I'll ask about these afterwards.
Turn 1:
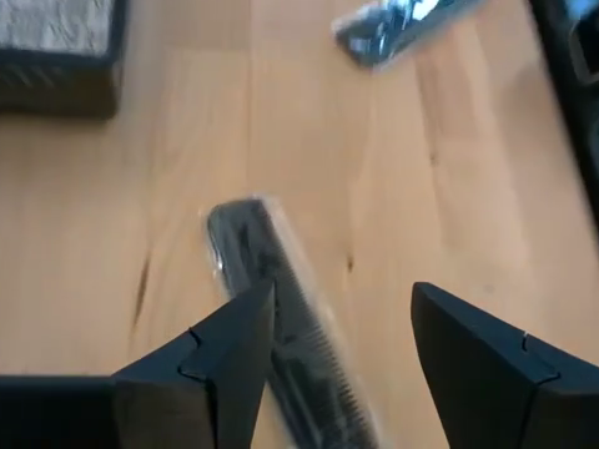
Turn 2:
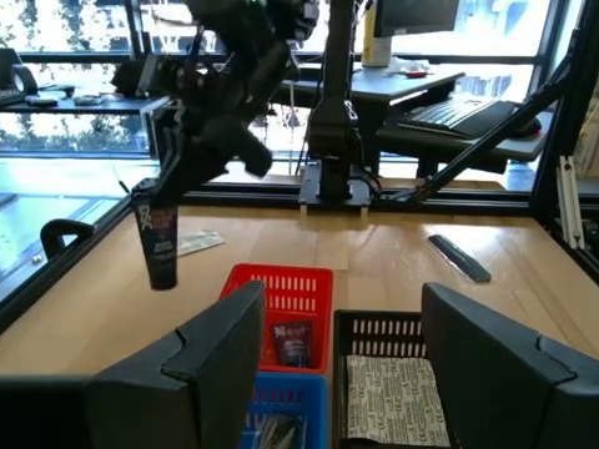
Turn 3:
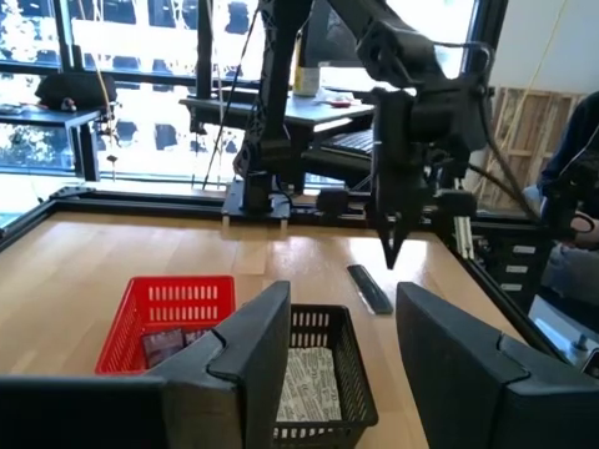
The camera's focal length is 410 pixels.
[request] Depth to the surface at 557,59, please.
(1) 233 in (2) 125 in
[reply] 2
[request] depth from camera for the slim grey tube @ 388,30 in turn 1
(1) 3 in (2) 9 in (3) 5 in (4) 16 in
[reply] 2
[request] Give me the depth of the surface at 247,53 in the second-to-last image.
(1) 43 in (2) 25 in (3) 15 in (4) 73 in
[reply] 3
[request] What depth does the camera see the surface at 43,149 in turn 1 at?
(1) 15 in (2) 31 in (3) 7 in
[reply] 3
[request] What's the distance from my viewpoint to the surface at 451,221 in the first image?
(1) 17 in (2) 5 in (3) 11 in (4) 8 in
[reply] 4
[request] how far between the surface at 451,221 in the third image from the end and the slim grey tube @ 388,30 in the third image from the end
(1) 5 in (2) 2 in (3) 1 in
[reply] 1
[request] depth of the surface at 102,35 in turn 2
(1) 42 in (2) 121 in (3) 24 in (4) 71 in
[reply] 2
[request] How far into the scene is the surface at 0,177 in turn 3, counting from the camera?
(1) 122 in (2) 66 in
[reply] 1
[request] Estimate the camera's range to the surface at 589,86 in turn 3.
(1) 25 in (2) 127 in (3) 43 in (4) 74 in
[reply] 2
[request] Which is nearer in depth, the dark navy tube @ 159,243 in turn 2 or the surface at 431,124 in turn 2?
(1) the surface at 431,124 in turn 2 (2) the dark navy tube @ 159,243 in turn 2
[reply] 2
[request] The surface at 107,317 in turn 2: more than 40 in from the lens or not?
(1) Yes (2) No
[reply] 2
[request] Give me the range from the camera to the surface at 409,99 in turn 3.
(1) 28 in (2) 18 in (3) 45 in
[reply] 2
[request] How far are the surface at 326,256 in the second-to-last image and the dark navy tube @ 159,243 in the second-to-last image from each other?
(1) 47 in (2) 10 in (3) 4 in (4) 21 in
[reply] 2
